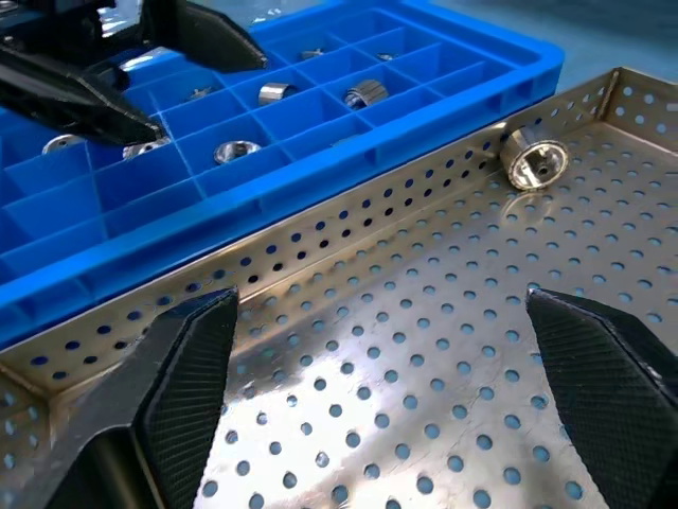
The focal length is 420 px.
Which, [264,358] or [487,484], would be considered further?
[264,358]

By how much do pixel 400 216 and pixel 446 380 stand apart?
4.11 inches

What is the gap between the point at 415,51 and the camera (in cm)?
32.8

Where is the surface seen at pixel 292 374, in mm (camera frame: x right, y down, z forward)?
(-20, 54, 195)

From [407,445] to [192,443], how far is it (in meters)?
0.120

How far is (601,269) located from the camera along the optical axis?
0.211m

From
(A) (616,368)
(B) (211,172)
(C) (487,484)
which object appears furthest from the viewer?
(B) (211,172)

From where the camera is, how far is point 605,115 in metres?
0.292

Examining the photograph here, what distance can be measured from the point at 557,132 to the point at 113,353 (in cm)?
30.5

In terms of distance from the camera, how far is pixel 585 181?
0.256m

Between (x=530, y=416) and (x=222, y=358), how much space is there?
0.138m

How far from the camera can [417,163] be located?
23.1cm

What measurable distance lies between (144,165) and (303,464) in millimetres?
212

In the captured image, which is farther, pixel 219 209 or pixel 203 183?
pixel 203 183

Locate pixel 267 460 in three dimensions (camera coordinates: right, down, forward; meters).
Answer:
(-0.028, 0.083, 0.171)

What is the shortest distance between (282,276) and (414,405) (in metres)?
0.098

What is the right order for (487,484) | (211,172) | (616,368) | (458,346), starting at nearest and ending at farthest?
(616,368), (487,484), (458,346), (211,172)

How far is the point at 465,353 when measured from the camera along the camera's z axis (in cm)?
19.1

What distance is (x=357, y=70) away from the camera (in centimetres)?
34.8

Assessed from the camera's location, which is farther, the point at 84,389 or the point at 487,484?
the point at 84,389

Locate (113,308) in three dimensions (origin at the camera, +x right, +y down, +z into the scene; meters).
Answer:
(-0.102, 0.022, 0.189)

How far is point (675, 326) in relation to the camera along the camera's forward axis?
0.608 feet

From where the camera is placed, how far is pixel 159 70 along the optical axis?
34.0 centimetres
